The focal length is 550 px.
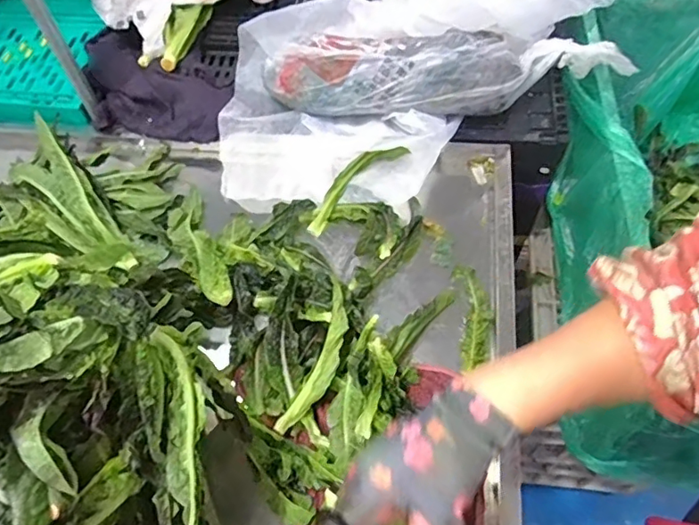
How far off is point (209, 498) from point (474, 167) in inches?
19.03

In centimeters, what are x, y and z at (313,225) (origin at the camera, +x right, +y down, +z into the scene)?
(-4.3, -4.3, 65.1)

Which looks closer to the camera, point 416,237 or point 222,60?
point 416,237

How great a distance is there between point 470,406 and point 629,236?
14.22 inches

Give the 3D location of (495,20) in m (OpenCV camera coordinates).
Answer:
(0.167, -0.277, 0.651)

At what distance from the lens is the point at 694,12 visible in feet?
2.480

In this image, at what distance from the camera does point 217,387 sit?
1.417 feet

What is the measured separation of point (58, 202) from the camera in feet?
1.946

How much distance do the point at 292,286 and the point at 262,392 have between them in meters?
0.112

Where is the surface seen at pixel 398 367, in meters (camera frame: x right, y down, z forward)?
(0.046, 0.101, 0.529)

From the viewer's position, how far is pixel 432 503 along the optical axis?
1.049 ft

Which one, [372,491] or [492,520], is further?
[492,520]

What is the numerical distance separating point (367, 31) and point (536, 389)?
1.880ft

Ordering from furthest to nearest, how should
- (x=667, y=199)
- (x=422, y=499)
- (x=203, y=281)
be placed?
(x=667, y=199) → (x=203, y=281) → (x=422, y=499)

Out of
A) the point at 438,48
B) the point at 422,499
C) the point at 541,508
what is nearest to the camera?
the point at 422,499

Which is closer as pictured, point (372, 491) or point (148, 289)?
point (372, 491)

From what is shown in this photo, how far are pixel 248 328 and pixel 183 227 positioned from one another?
0.153 m

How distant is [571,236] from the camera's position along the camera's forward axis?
2.378ft

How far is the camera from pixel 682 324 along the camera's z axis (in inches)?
12.97

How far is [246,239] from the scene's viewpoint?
2.095ft

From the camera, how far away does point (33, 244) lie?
0.557 metres

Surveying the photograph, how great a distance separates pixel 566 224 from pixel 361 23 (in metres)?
0.379

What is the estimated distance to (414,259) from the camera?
622mm
